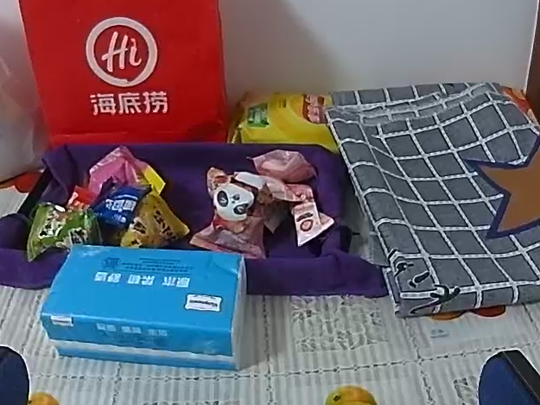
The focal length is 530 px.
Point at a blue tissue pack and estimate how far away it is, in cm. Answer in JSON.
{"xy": [149, 307], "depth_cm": 39.0}
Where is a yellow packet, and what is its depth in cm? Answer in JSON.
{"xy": [279, 117], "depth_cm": 66.1}
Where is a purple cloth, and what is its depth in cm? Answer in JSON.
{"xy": [331, 273], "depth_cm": 46.6}
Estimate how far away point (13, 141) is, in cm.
62.8
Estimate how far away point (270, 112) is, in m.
0.669
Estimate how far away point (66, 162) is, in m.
0.626
